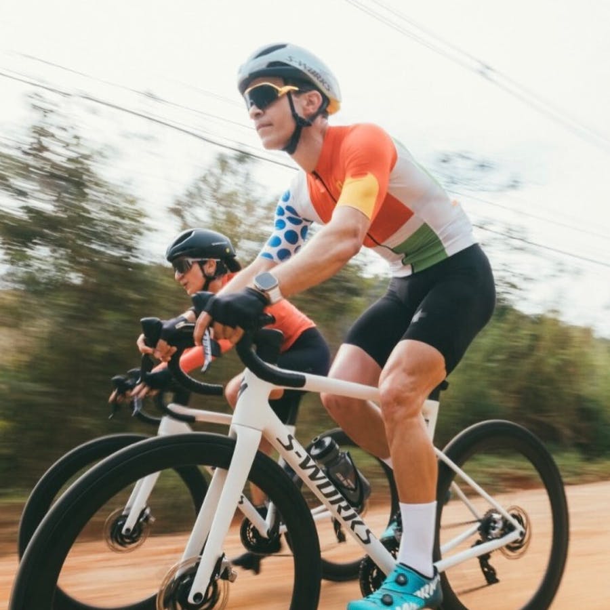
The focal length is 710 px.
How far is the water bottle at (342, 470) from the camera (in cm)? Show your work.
Opposite edges: (313, 439), (366, 505)
Real size ≈ 32.3 cm
Size in the image = √((366 − 313)² + (505 − 439)²) = 85 px
Distance from the camera = focal length × real size / size in the image = 710 × 32.3 / 85 = 269.8 cm
